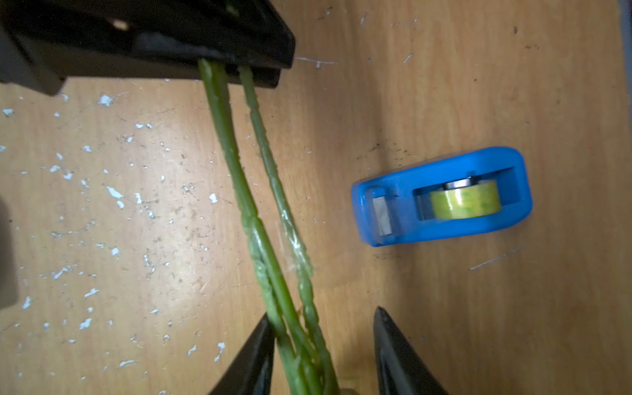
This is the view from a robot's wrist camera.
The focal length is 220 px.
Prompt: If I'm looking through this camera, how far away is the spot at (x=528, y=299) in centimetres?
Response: about 20.2cm

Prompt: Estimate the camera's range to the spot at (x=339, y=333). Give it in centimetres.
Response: about 19.5cm

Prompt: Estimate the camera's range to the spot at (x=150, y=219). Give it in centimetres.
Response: about 18.9cm

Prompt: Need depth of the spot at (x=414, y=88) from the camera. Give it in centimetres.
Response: about 20.1cm

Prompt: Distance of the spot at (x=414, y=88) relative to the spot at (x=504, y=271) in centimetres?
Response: about 17.6cm

